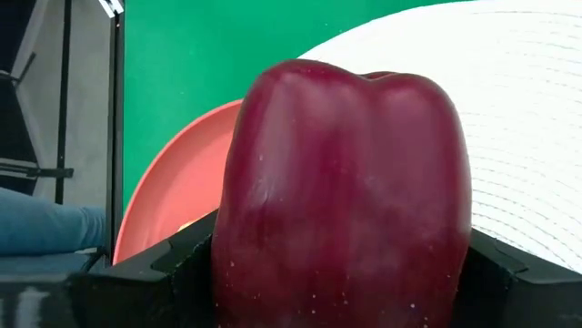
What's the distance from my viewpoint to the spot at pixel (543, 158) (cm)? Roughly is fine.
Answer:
It's roughly 14 cm from the lens.
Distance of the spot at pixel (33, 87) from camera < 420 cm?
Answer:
yes
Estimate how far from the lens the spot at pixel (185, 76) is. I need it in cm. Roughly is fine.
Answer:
Estimated at 24 cm.
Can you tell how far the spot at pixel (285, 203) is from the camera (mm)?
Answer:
60 mm or so.
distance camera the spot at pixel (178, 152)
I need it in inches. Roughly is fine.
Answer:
The camera is 8 in from the spot at pixel (178, 152).
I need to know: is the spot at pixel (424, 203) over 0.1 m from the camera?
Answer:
no
